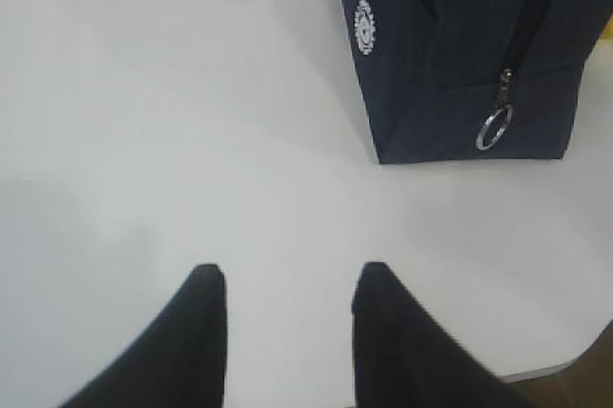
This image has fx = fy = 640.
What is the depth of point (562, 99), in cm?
36.8
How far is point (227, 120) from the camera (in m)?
0.45
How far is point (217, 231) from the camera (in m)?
0.40
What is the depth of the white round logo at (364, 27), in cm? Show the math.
Real size ≈ 3.3 cm
Endpoints: (364, 0), (364, 54)
Size in pixels = 54 - 0 = 54 px
Depth = focal length * real size / size in pixels = 640 * 3.3 / 54 = 39.1 cm
